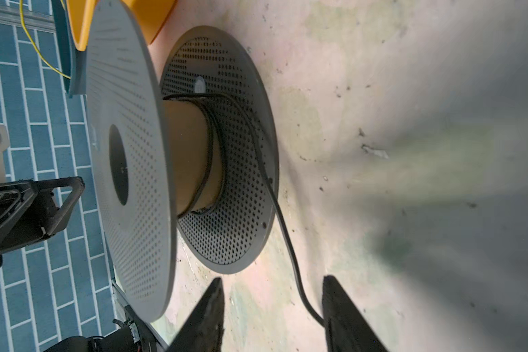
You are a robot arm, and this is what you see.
Q: To push the grey perforated spool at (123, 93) off the nearer of the photo's left and right edges, which side of it do I poke, left or right?
(A) right (B) left
A: A
Q: Which vertical line of a 3x3 composition grid lies closer to the grey perforated spool: left or right?
(A) right (B) left
A: B
